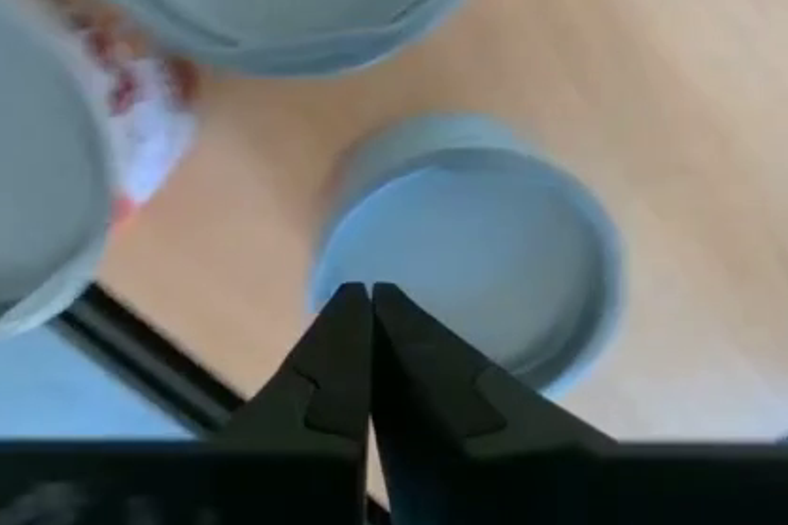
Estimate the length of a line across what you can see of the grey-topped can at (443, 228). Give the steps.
Actual size ≈ 7.6 cm
Opposite edges: (340, 189), (620, 296)
Size in pixels = √((620 − 340)² + (296 − 189)²) = 300 px
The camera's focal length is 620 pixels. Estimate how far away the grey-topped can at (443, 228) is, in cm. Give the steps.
Depth = focal length × actual size ÷ size in pixels = 620 × 7.6 ÷ 300 = 15.7 cm
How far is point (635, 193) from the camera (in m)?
0.154
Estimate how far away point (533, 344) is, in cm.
15.7
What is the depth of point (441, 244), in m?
0.151
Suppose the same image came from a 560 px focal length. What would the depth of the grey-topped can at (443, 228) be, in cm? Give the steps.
Depth = focal length × actual size ÷ size in pixels = 560 × 7.6 ÷ 300 = 14.2 cm
